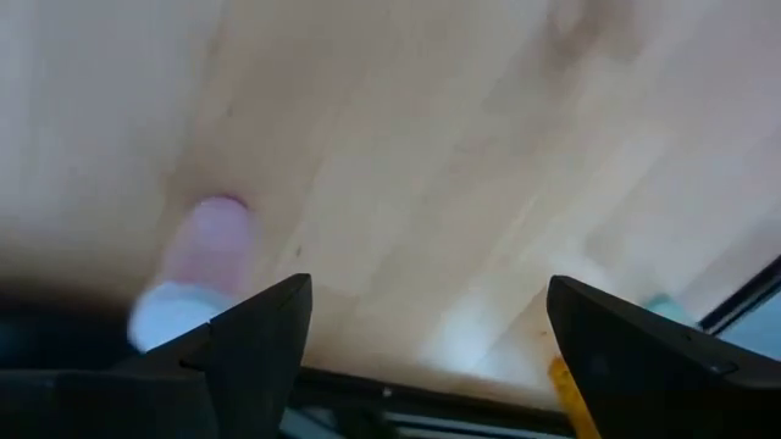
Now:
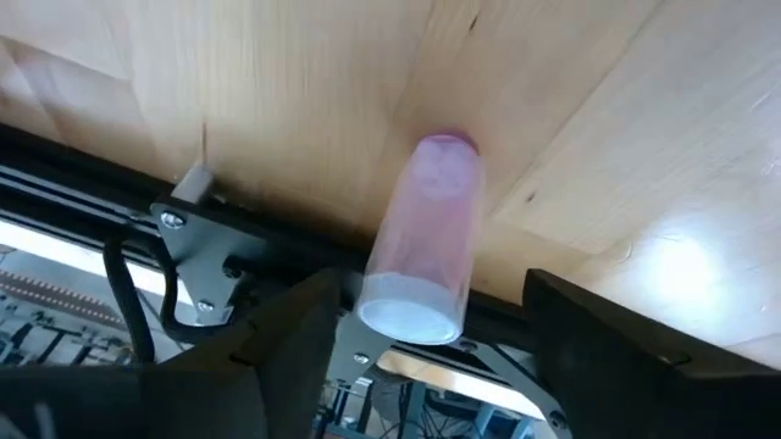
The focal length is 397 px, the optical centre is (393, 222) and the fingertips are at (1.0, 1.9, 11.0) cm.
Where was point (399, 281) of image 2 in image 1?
[172, 287]
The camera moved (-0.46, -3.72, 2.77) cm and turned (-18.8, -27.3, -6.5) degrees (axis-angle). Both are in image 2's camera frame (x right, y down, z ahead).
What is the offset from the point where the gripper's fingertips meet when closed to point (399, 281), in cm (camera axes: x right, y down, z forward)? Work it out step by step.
Same point in image 1: (172, 287)
Lens distortion: small
With the camera's turn undone = (172, 287) rotated by (18.8, 27.3, 6.5) degrees = (383, 141)
Disparity in y = 141 - 281 = -140 px
Pixels from centre = 141 - 222 = -81 px
Depth = (focal length * move down - pixels from centre * move ahead) / disparity = (397 * (-3.72) - (-81) * 2.77) / (-140) = (-1476.84 - (-224.37)) / (-140) = -1252.47 / (-140) = 8.9 cm
Right of the camera = (x - centre x) * depth / focal length = (399 - 393) * 8.9 / 397 = 0.1 cm
Down from the camera = (y - centre y) * depth / focal length = (281 - 222) * 8.9 / 397 = 1.3 cm
Offset = (right, down, depth) - fingertips = (0.1, 1.3, 8.9) - (1.0, 1.9, 11.0) = (-0.9, -0.6, -2.1) cm
Would closing now pinch that exact spot? maybe
